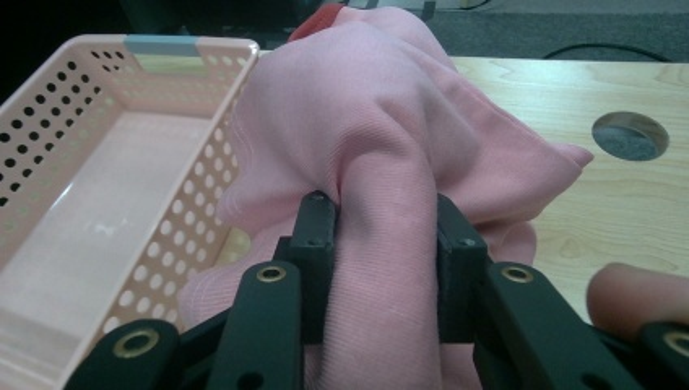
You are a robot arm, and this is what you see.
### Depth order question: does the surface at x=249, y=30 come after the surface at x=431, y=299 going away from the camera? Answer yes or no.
yes

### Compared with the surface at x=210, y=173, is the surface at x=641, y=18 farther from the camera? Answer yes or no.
yes

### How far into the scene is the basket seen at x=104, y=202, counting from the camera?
0.33m

